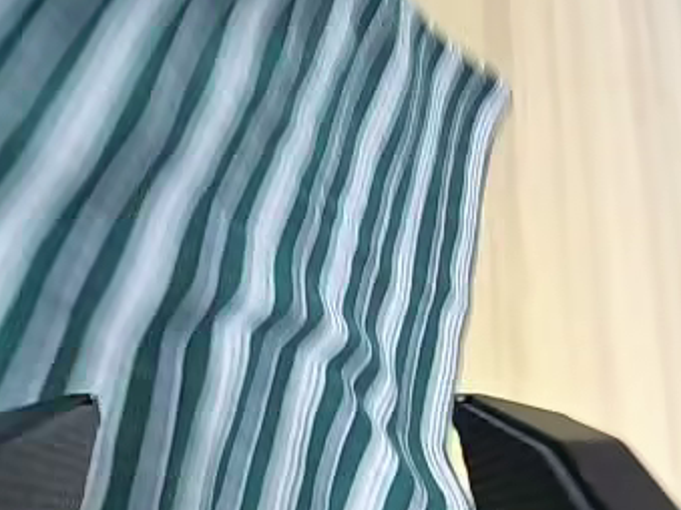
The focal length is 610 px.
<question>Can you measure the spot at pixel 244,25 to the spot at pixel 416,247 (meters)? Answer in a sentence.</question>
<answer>The estimated distance from the spot at pixel 416,247 to the spot at pixel 244,25 is 0.120 m.</answer>
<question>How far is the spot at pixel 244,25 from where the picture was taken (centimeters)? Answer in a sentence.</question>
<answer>The range from the camera to the spot at pixel 244,25 is 25.5 cm.</answer>
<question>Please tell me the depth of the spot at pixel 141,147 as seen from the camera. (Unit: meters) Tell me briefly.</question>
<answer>The spot at pixel 141,147 sits 0.201 m from the camera.</answer>
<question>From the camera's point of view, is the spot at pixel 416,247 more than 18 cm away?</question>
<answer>Yes.</answer>
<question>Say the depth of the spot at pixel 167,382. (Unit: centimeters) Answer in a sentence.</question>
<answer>From the viewpoint of this photo, the spot at pixel 167,382 is 17.9 cm away.</answer>
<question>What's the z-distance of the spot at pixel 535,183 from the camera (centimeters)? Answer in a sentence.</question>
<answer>In camera coordinates, the spot at pixel 535,183 has a depth of 40.1 cm.</answer>
